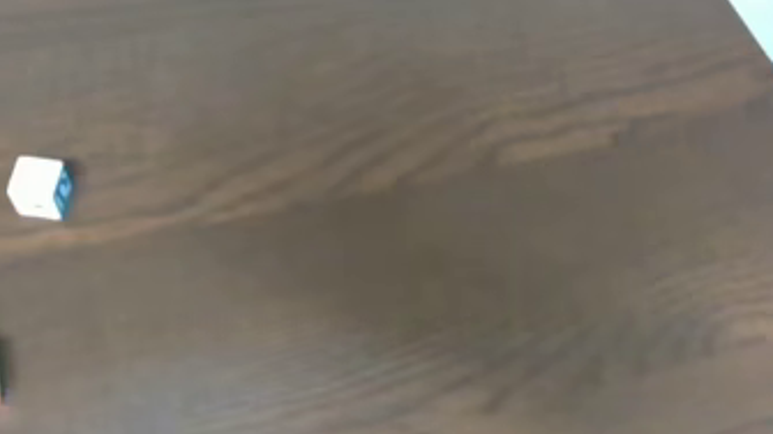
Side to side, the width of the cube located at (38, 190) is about 4.0 cm.
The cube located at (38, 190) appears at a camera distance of 50.0 cm.
